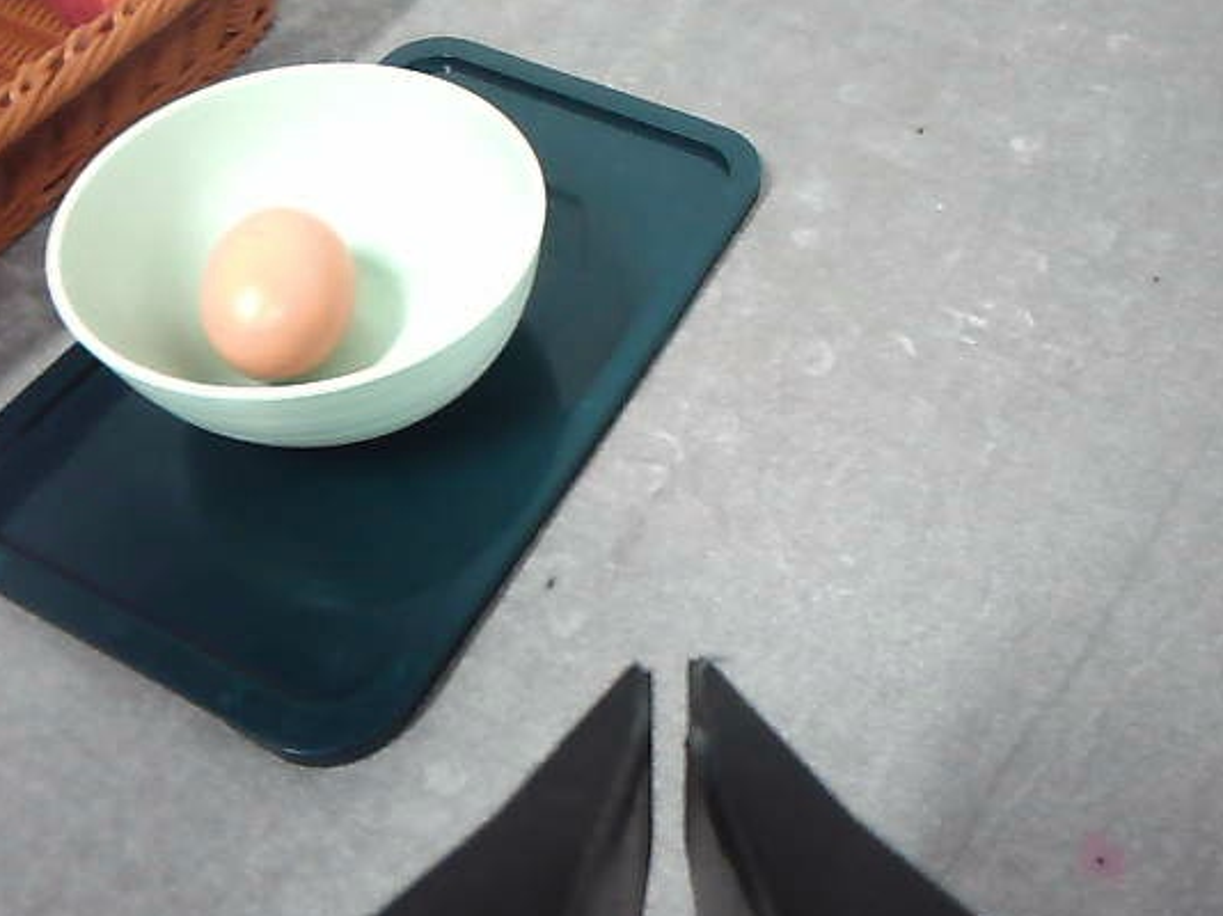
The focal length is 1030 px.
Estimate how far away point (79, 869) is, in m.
0.251
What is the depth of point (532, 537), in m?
0.303
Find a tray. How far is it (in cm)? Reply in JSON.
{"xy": [298, 589], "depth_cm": 29.0}
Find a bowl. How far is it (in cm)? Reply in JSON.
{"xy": [397, 154], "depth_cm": 33.9}
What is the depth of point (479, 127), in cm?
32.3
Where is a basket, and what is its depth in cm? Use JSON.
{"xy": [24, 95], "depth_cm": 31.7}
